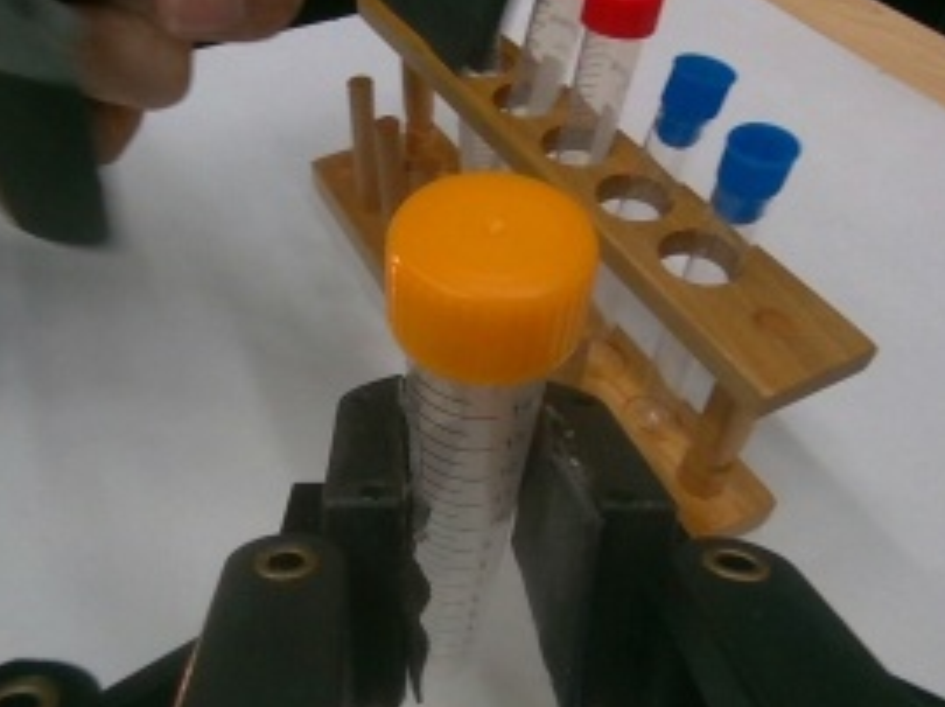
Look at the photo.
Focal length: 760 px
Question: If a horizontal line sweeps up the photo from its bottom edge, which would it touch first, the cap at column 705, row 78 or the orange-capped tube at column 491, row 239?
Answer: The orange-capped tube.

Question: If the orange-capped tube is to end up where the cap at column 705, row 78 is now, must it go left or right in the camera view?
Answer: Right.

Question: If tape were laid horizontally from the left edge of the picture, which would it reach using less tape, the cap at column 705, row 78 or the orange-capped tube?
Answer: The orange-capped tube.

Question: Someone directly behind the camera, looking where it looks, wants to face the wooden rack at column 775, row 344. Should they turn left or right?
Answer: Right.

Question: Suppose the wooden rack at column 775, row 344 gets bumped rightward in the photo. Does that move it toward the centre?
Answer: No.

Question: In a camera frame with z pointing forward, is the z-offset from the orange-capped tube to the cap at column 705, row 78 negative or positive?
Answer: Positive.

